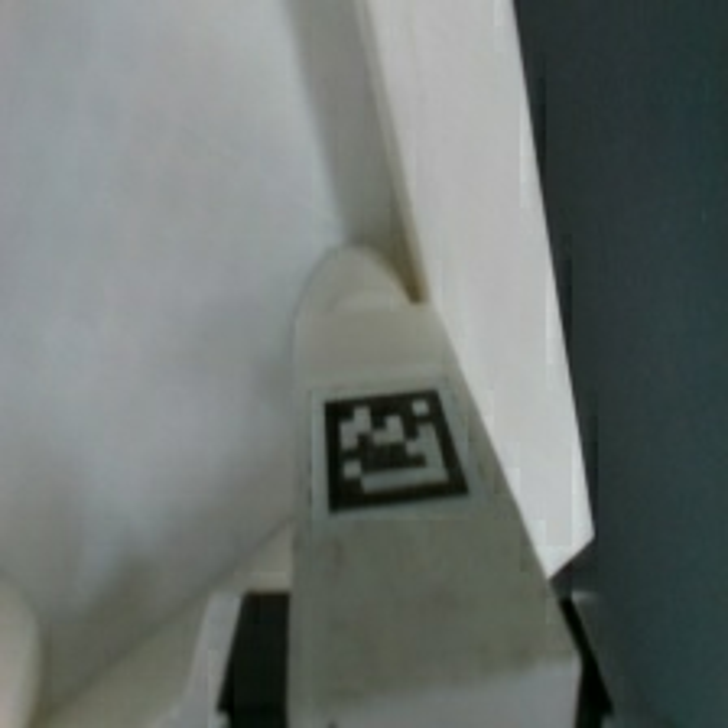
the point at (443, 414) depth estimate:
8.6 cm.
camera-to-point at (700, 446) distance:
16.8 cm.
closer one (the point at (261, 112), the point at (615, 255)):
The point at (261, 112).
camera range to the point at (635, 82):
14.1 cm.
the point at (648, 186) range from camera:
14.8 cm.
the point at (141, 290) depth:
13.2 cm.
